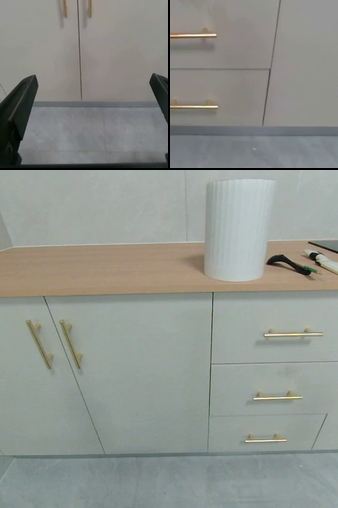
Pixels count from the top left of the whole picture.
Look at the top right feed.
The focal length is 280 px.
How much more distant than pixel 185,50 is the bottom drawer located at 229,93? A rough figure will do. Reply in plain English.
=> The bottom drawer located at 229,93 is farther from the camera than pixel 185,50 by 0.11 m.
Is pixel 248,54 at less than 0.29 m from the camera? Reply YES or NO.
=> NO
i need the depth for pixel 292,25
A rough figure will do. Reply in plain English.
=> Pixel 292,25 appears at a camera distance of 0.63 m.
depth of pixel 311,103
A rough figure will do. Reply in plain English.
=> The distance from the camera to pixel 311,103 is 0.81 m.
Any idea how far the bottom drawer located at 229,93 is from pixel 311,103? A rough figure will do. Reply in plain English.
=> Between the bottom drawer located at 229,93 and pixel 311,103, the distance is 0.24 m.
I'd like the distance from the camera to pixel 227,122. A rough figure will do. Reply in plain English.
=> The distance between the camera and pixel 227,122 comes out to 0.86 m.
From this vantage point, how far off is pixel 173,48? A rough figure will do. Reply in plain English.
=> In camera coordinates, pixel 173,48 has a depth of 0.64 m.
